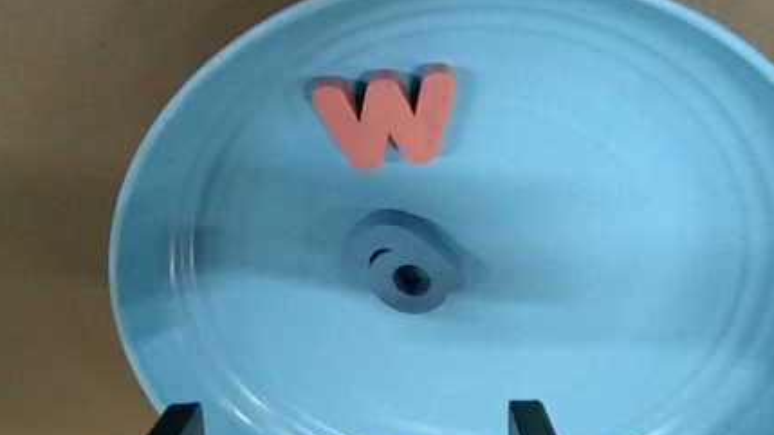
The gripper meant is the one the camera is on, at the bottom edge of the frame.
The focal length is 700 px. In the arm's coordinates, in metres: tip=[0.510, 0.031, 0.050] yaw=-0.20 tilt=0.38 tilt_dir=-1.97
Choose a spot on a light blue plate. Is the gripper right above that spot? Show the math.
Light blue plate: pixel (641, 194)
Going straight down, the gripper lands at: (374, 306)
Gap right in the image ≈ 0.074 m
Gap up in the image ≈ 0.034 m
Image right, in the arm's axes = (cos(yaw), sin(yaw)) = (cos(-0.20), sin(-0.20)) = (0.980, -0.199)
Image up, in the arm's axes = (-sin(yaw), cos(yaw)) = (0.199, 0.980)
Move = gap right * image right + gap up * image up = 0.074 * (0.980, -0.199) + 0.034 * (0.199, 0.980) = (0.079, 0.019) m
Goal = tip + move = (0.510, 0.031) + (0.079, 0.019) = (0.589, 0.050) m
Length of the move = sqrt(0.079^2 + 0.019^2) = 0.081 m
Lined up (within 0.02 m)? 0.081 >= 0.02, so no
